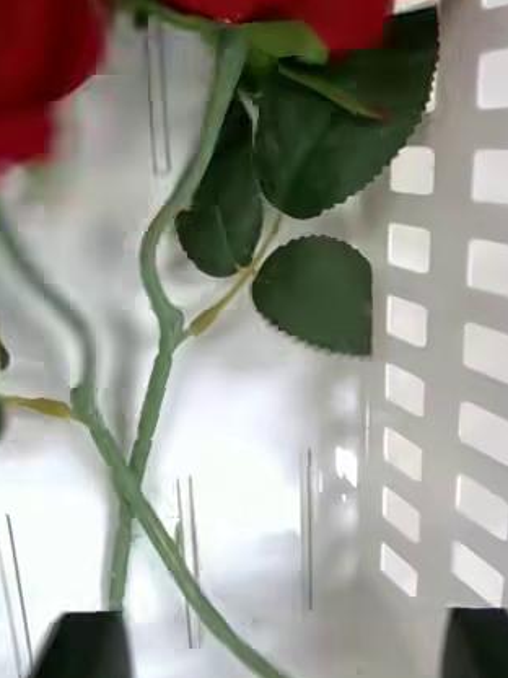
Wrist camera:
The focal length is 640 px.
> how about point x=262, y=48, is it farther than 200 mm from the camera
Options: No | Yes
No
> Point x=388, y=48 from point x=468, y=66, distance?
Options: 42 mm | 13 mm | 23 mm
23 mm
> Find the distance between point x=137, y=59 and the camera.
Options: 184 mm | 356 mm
184 mm
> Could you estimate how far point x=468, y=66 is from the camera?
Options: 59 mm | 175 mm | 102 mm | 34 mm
175 mm
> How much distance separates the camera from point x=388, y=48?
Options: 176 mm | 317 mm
176 mm
